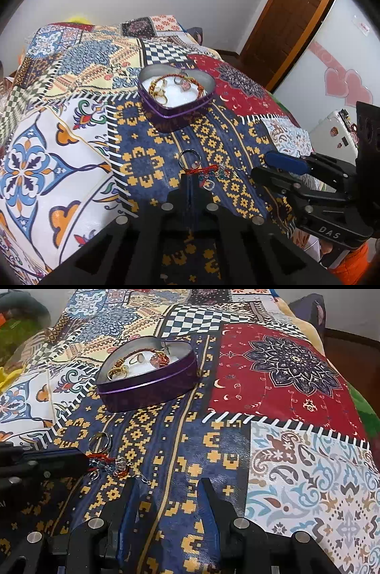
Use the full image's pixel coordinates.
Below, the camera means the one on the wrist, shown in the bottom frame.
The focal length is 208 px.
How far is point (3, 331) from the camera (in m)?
1.065
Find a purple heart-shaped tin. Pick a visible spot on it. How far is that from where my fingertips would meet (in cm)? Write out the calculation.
Where the fingertips would meet: pixel (166, 490), depth ≈ 12.9 cm
Purple heart-shaped tin: pixel (151, 389), depth ≈ 18.0 cm
Forward = object depth - fingertip depth = 18.0 - 12.9 = 5.1 cm
Right of the fingertips ≈ -1.3 cm
Down from the fingertips ≈ -7.6 cm
Straight-line distance = √(forward² + right² + down²) = √(5.1² + (-1.3)² + (-7.6)²) = 9.2 cm
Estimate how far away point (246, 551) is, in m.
0.061
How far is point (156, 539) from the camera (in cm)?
11.2
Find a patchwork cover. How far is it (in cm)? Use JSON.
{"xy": [289, 372], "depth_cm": 17.7}
